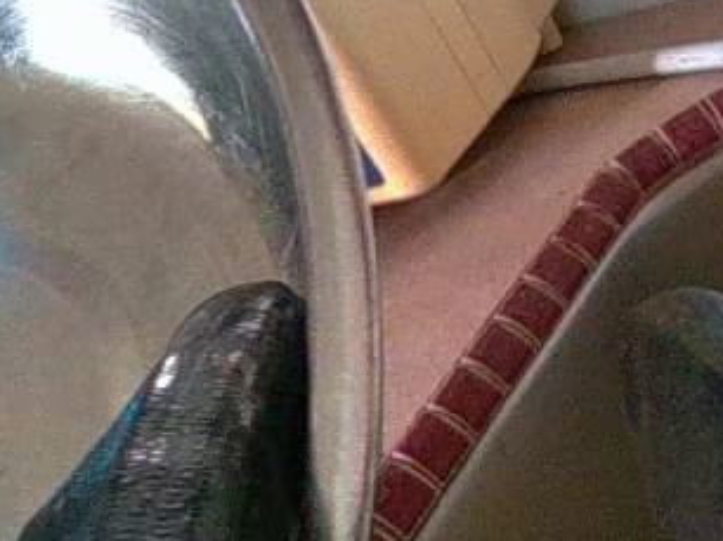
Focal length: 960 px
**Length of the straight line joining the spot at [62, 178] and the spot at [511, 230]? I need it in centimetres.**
Roughly 20.6 cm

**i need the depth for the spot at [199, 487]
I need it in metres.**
Roughly 0.066 m

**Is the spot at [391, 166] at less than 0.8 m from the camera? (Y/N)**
Y

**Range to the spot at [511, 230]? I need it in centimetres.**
Roughly 33.3 cm

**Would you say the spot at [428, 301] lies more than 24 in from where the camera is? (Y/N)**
N

